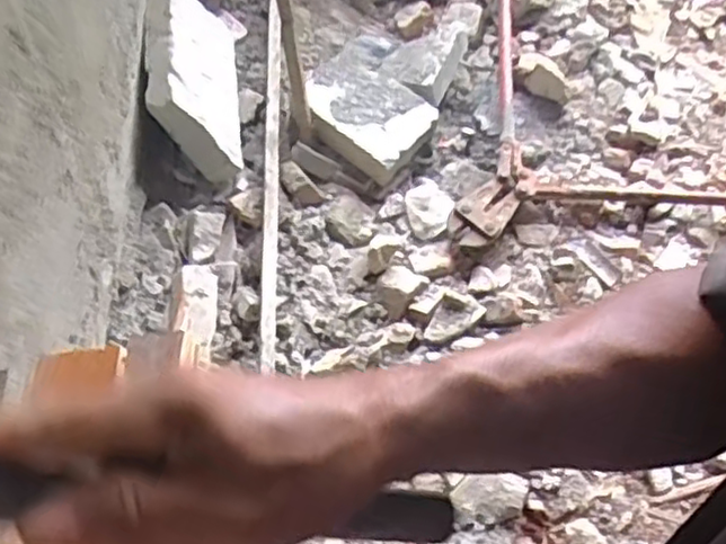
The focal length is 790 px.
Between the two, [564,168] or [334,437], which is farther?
[564,168]

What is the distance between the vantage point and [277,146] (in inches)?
62.71

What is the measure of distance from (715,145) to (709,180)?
0.357 ft

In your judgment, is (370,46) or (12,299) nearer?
(12,299)

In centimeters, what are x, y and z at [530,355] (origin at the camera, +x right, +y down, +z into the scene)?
(6.6, 3.3, 30.8)

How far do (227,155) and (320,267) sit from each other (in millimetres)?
287

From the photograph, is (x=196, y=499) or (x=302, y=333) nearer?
(x=196, y=499)

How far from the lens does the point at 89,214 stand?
4.051 ft

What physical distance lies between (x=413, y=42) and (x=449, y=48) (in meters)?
0.116

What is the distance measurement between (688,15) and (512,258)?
0.898 meters

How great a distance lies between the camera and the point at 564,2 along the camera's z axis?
74.01 inches

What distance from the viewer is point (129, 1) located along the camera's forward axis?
1487mm

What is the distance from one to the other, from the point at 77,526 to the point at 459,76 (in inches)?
63.38

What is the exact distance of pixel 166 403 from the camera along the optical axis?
0.245 metres

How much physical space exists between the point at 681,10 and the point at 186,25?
1202 mm

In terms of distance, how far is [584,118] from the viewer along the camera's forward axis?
5.624ft

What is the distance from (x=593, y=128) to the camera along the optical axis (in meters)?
1.707

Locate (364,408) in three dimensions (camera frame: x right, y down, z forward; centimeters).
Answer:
(0.1, 4.7, 26.8)

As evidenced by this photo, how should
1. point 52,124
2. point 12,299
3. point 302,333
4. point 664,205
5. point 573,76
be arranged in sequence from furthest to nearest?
point 573,76
point 664,205
point 302,333
point 52,124
point 12,299

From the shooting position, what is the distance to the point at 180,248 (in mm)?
1504

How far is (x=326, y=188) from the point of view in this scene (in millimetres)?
1607

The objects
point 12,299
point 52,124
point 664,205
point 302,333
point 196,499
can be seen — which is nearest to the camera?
point 196,499

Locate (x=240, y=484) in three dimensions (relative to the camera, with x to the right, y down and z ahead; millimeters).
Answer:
(-37, 65, 240)
